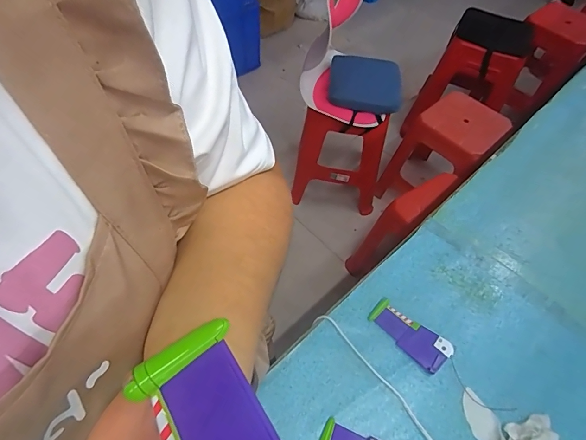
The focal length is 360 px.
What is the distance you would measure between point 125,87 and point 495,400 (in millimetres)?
574

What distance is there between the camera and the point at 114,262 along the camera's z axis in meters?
0.173

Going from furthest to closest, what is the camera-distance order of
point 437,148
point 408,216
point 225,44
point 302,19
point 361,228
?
1. point 302,19
2. point 361,228
3. point 437,148
4. point 408,216
5. point 225,44

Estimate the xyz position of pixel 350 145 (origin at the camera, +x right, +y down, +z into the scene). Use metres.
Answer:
(0.276, -0.358, 1.736)

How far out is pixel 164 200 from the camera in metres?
0.199

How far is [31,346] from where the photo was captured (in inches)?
5.98

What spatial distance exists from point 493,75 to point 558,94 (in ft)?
2.259

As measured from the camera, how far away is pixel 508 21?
1.485 m

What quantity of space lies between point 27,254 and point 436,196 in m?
1.062

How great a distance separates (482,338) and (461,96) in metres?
1.104

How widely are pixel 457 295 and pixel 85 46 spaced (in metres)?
0.593

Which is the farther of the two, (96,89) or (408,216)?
(408,216)

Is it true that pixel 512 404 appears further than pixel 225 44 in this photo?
Yes

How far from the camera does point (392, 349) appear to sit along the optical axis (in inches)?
20.89

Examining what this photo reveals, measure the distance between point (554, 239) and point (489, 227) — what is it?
0.114m

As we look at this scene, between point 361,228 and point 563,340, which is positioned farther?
point 361,228

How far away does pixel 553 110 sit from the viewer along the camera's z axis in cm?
83.5

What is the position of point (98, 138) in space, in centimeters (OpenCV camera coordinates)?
(-8.4, -3.5, 15.6)

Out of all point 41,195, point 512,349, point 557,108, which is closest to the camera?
point 41,195

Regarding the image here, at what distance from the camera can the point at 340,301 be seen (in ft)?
1.879

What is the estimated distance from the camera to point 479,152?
119.1 cm

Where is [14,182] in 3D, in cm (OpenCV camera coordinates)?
(-10.2, -1.4, 13.2)

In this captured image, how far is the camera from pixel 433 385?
0.505 m
